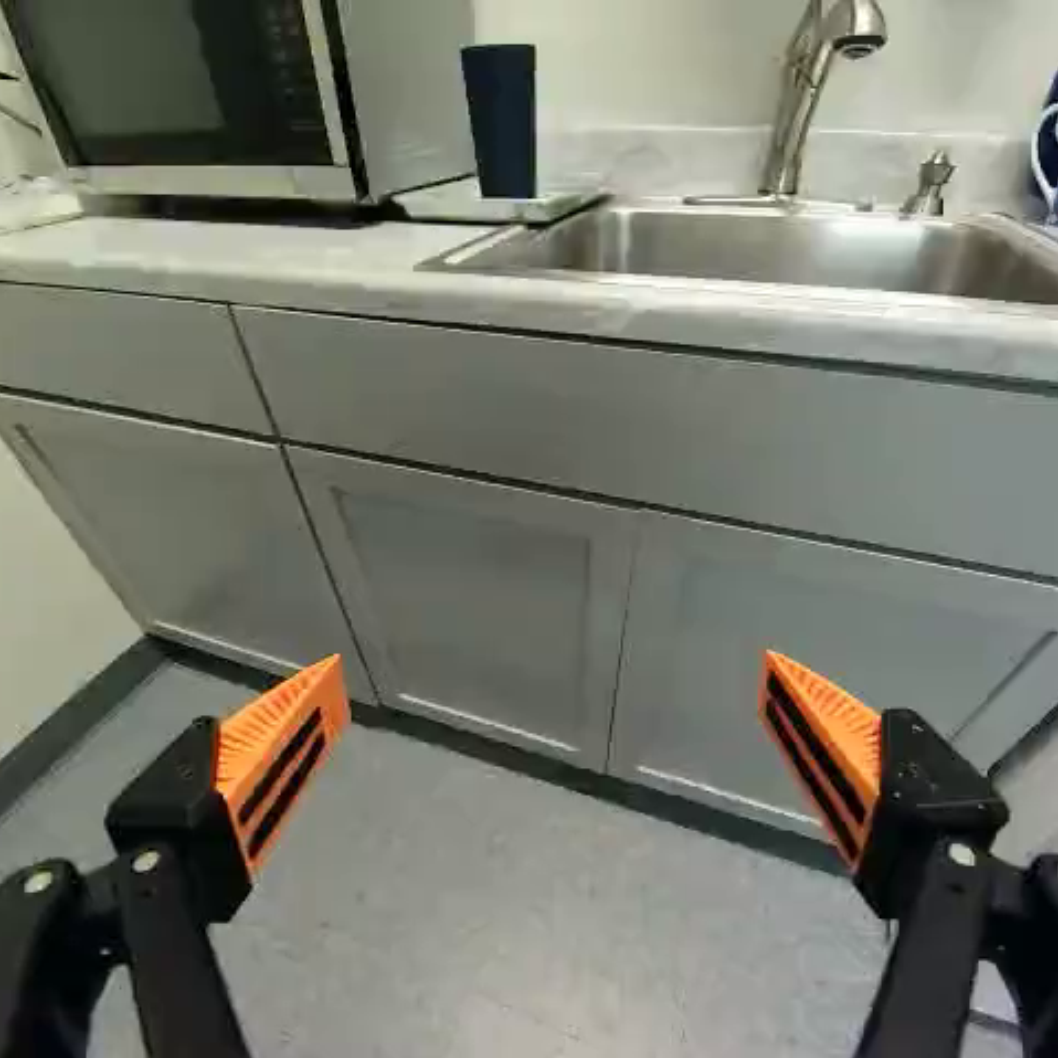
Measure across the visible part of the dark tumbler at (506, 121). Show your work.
Actual size ≈ 7.7 cm
Endpoints: (471, 121), (535, 121)
Size in the image = 535 - 471 = 64 px
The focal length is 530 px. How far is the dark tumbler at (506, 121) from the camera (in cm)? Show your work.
Depth = focal length × actual size / size in the image = 530 × 7.7 / 64 = 63.8 cm
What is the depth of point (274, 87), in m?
0.592
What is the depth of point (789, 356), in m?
0.418
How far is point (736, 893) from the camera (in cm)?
87.3
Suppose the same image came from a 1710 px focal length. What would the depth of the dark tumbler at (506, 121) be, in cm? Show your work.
Depth = focal length × actual size / size in the image = 1710 × 7.7 / 64 = 205.7 cm
